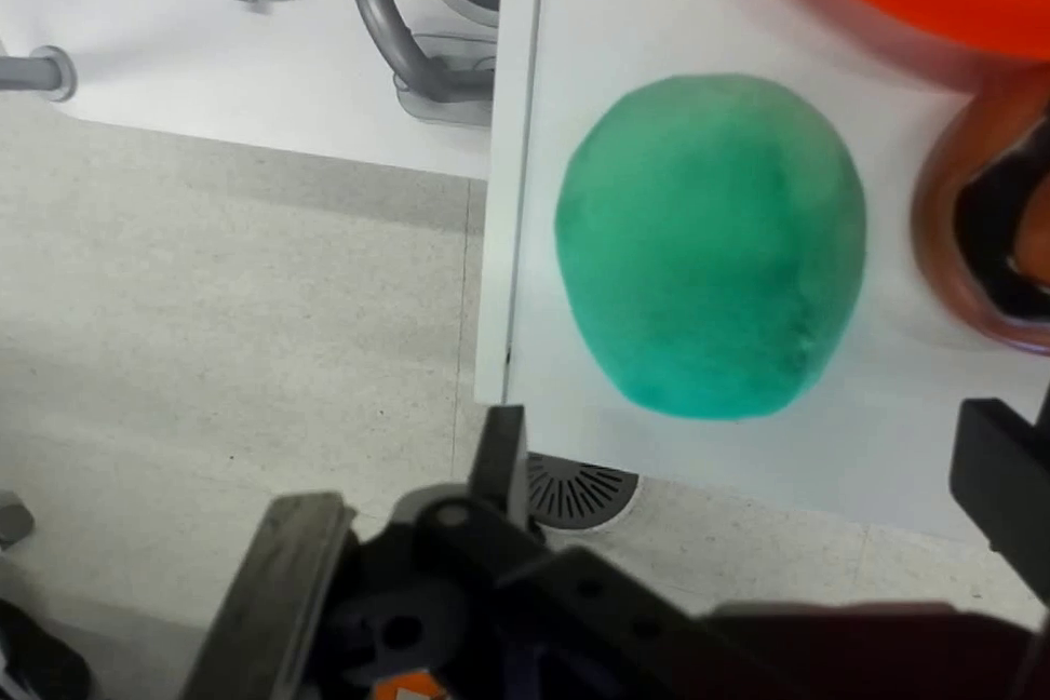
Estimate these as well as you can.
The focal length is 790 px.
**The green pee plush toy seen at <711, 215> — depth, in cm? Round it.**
Approx. 14 cm.

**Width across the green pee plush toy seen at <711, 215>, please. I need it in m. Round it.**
Approx. 0.06 m.

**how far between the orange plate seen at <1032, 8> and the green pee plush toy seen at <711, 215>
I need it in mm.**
Approx. 76 mm.

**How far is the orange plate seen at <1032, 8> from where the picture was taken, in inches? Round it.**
Approx. 6 in.

